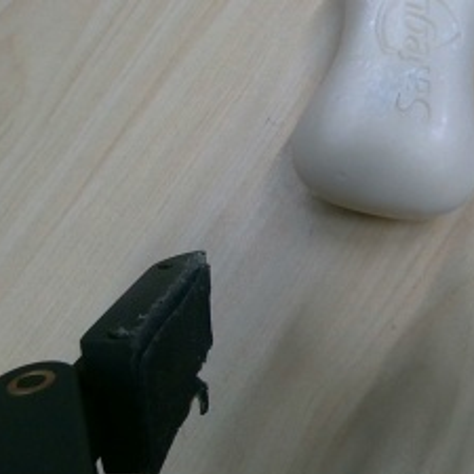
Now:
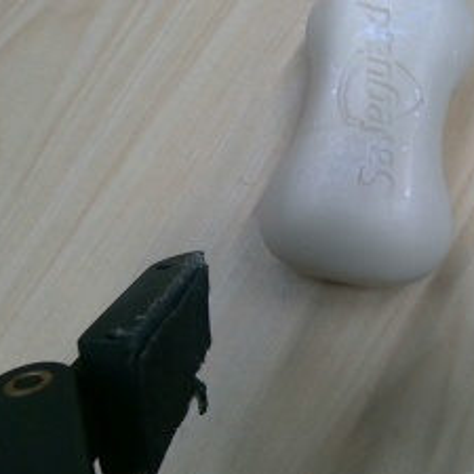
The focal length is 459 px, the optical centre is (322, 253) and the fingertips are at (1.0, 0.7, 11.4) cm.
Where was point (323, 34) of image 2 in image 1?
out of view
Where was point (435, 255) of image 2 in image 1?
[467, 186]
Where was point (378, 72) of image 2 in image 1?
[416, 5]
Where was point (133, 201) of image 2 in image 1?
[161, 138]
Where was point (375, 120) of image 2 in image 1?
[413, 50]
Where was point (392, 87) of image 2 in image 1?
[430, 20]
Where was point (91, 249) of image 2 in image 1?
[117, 184]
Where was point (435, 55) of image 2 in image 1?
out of view
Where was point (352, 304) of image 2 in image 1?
[379, 240]
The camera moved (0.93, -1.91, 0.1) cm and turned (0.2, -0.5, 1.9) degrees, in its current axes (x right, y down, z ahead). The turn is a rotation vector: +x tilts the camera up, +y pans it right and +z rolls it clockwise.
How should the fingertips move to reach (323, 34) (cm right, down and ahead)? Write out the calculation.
Match in image 1: out of view, so can't triangulate
Depth ~ 12.9 cm
Right of the camera = (x - centre x) * depth / focal length = (323 - 322) * 12.9 / 459 = 0.0 cm
Down from the camera = (y - centre y) * depth / focal length = (34 - 253) * 12.9 / 459 = -6.2 cm
From the fingertips = (right, down, depth) - fingertips = (0.0, -6.2, 12.9) - (1.0, 0.7, 11.4) = (-1.0, -6.9, 1.5) cm
Between the fingers? no
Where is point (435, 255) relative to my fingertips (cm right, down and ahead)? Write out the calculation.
Match in image 1: (467, 186)
Lens distortion: small
With the camera's turn undone = (467, 186) rotated by (-0.2, 0.5, -1.9) degrees = (469, 183)
Parallax in y = 183 - 255 = -72 px
Pixels from centre = 183 - 253 = -70 px
Depth = (focal length * move down - pixels from centre * move ahead) / parallax = (459 * (-1.91) - (-70) * 0.1) / (-72) = (-876.69 - (-7)) / (-72) = -869.69 / (-72) = 12.1 cm
Right of the camera = (x - centre x) * depth / focal length = (435 - 322) * 12.1 / 459 = 3.0 cm
Down from the camera = (y - centre y) * depth / focal length = (255 - 253) * 12.1 / 459 = 0.1 cm
From the fingertips = (right, down, depth) - fingertips = (3.0, 0.1, 12.1) - (1.0, 0.7, 11.4) = (2.0, -0.6, 0.7) cm
Between the fingers? maybe
